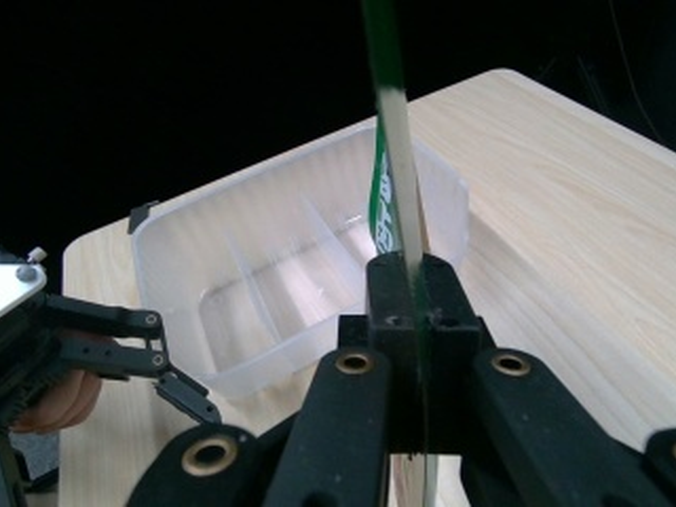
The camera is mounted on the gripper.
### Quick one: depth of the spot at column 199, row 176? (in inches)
The depth is 41.4 inches.

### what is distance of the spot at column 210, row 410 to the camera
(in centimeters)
About 23.2 centimeters.

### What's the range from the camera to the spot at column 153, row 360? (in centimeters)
The spot at column 153, row 360 sits about 24.2 centimeters away.

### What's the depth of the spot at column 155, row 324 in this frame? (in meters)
Depth: 0.248 meters.

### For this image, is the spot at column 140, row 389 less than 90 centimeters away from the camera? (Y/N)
Y.

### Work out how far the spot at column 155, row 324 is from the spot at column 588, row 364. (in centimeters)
roughly 27.9 centimeters

